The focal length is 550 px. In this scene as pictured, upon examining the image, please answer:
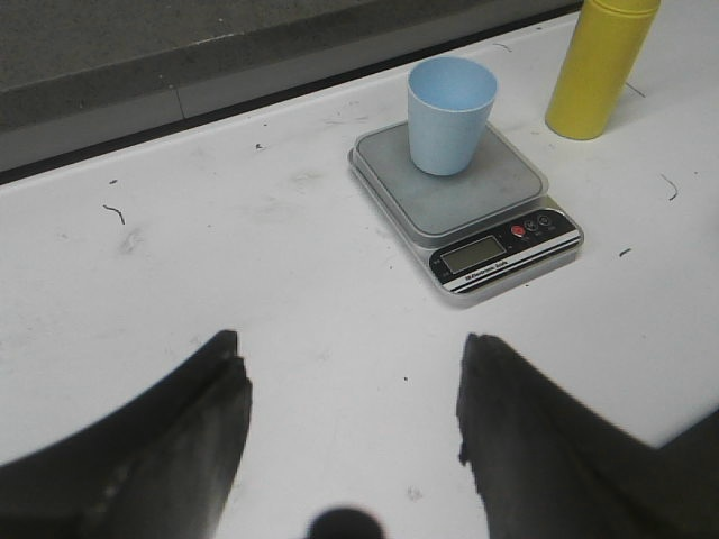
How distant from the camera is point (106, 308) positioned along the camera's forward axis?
453mm

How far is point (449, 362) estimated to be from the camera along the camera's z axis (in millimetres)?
426

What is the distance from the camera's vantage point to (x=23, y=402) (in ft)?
1.32

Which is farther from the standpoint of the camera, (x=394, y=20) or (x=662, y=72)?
(x=662, y=72)

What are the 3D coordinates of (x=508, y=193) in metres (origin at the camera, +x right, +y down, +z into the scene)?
(0.132, -0.045, 0.492)

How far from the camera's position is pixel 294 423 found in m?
0.39

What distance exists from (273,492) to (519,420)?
315mm

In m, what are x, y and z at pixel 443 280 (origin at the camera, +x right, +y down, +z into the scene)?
(0.068, 0.029, 0.450)

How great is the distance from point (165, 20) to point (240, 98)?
104 mm

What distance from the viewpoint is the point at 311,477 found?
0.37 meters

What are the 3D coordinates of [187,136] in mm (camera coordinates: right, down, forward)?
(-185, -115, 591)

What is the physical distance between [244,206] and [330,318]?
152 mm

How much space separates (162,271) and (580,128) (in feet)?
1.45

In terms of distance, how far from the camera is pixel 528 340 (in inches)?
17.28

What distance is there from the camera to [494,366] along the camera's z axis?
3.98 inches

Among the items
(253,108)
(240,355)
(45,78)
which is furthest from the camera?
(253,108)

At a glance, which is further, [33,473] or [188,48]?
[188,48]

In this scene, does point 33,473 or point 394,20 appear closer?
point 33,473

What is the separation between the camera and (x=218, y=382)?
9.8 cm

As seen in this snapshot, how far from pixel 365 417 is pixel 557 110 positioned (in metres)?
0.39

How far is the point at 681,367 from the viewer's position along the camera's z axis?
0.43m

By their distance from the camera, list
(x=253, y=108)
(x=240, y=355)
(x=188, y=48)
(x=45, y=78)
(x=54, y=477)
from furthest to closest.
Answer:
(x=253, y=108) > (x=188, y=48) > (x=45, y=78) > (x=240, y=355) > (x=54, y=477)

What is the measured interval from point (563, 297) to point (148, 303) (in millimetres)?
346
